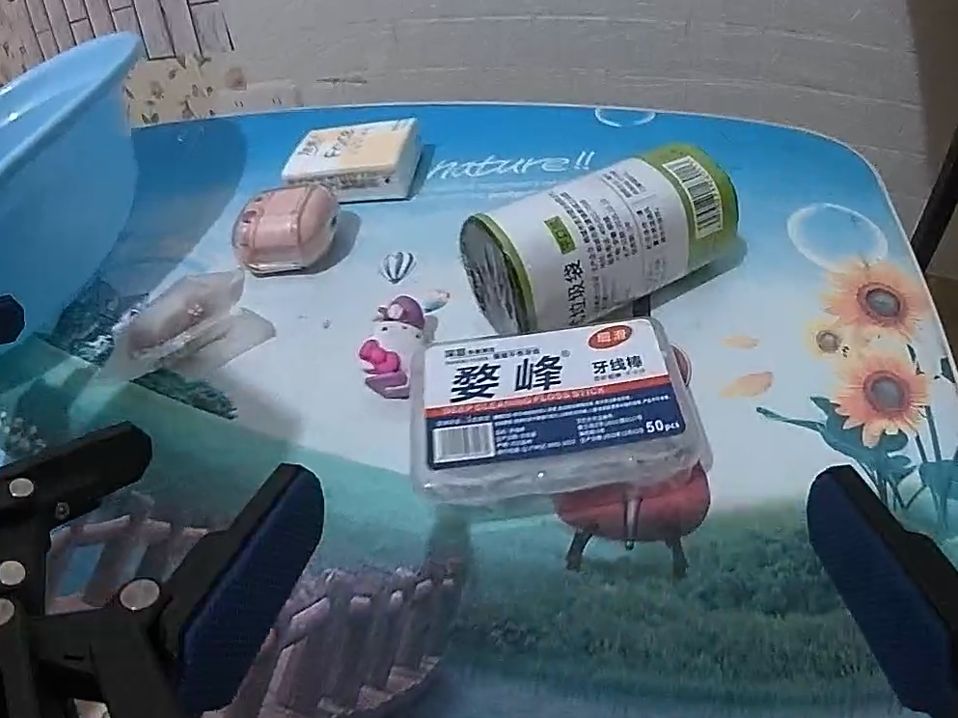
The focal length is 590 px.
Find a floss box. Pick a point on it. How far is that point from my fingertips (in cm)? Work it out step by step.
Where the fingertips would meet: at (569, 460), depth: about 12.9 cm
Floss box: at (553, 407), depth: about 16.1 cm
Forward = object depth - fingertip depth = 16.1 - 12.9 = 3.2 cm
Right of the fingertips: about -0.4 cm
Down from the fingertips: about -0.6 cm
Distance = sqrt(forward^2 + right^2 + down^2) = sqrt(3.2^2 + (-0.4)^2 + (-0.6)^2) = 3.3 cm
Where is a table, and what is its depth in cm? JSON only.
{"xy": [661, 647], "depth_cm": 13.4}
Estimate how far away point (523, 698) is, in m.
0.125
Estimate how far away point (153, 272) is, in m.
0.246
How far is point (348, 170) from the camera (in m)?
0.262
